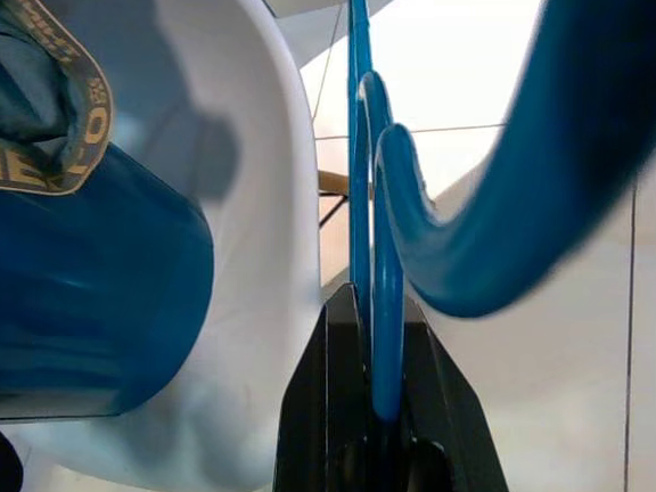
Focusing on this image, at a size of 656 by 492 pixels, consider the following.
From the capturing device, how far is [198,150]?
44.5cm

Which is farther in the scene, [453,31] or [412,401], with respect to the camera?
[453,31]

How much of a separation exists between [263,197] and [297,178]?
5.3cm

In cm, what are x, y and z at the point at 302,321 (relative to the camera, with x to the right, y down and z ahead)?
(-1.7, 5.1, 31.9)

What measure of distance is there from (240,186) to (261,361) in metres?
0.158

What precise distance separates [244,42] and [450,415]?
34.8 cm

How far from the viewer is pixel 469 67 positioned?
0.782 metres

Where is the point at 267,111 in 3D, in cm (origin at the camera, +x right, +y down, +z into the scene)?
(-4.7, -10.6, 36.3)

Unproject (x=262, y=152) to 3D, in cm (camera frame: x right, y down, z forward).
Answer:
(-5.3, -7.8, 38.1)

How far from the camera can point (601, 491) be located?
0.561m

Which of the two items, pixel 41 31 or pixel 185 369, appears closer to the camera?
pixel 41 31

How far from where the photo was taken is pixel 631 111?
69 millimetres

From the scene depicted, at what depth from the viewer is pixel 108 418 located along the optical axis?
41.7 cm

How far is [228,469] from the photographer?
347 mm

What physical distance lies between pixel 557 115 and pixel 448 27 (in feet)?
2.841

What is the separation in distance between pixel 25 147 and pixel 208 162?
0.220m

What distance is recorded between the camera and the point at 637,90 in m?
0.069

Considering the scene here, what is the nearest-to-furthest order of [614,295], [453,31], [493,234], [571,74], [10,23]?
[493,234] → [571,74] → [10,23] → [614,295] → [453,31]

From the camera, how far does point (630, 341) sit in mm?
586

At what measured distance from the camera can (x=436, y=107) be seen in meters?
0.790

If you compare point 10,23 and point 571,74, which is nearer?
point 571,74

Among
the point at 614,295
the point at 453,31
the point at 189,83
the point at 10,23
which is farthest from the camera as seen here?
the point at 453,31

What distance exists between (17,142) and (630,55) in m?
0.251
